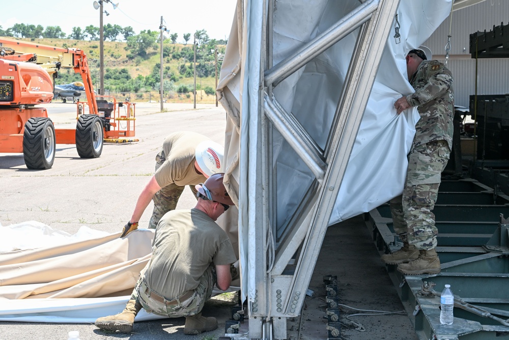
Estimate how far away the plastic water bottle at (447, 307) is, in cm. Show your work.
Edges: (447, 284), (446, 324)
Physical span ≈ 25.0 cm
Span in the image = √((447 - 446)² + (324 - 284)²) = 40 px
Focal length ≈ 550 px
Distance from the camera = focal length · physical span / span in the image = 550 · 25.0 / 40 = 343.8 cm
